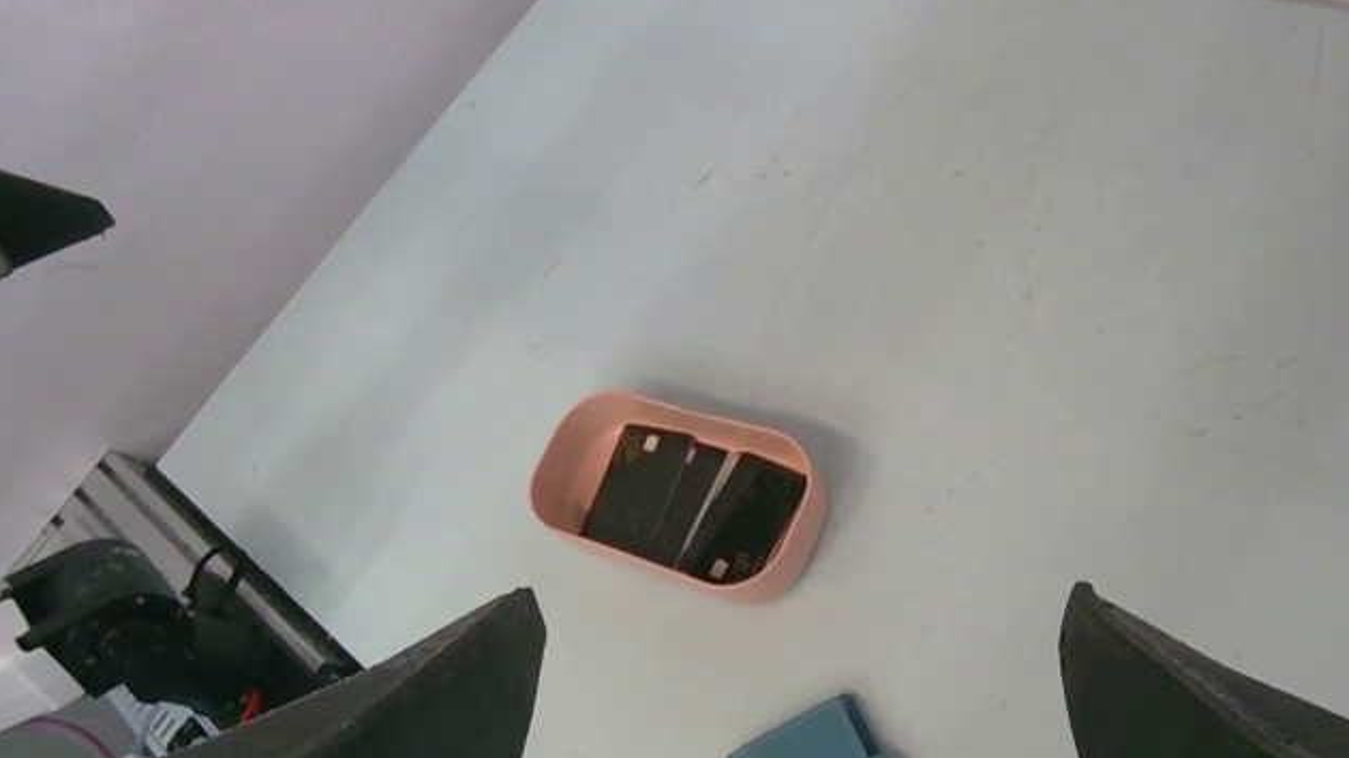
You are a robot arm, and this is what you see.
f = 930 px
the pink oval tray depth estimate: 60.7 centimeters
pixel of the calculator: Not in the image
